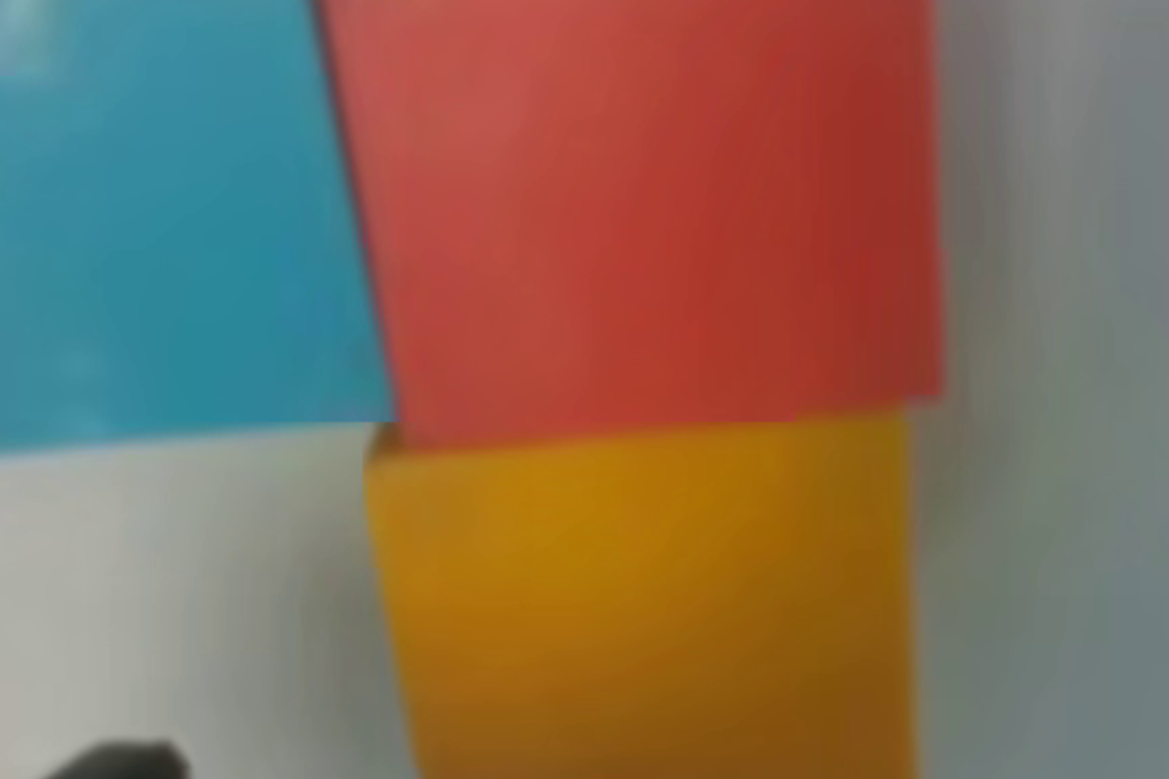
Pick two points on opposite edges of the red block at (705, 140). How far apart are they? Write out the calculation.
Real size ≈ 3.9 cm
Opposite edges: (354, 166), (932, 124)
Size in the image = √((932 − 354)² + (166 − 124)²) = 580 px
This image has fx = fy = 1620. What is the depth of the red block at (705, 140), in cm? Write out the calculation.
Depth = focal length × real size / size in the image = 1620 × 3.9 / 580 = 10.9 cm
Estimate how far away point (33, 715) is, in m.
0.170
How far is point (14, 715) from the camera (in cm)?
17.0
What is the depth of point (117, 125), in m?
0.107
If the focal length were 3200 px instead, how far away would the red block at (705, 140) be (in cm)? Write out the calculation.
Depth = focal length × real size / size in the image = 3200 × 3.9 / 580 = 21.5 cm
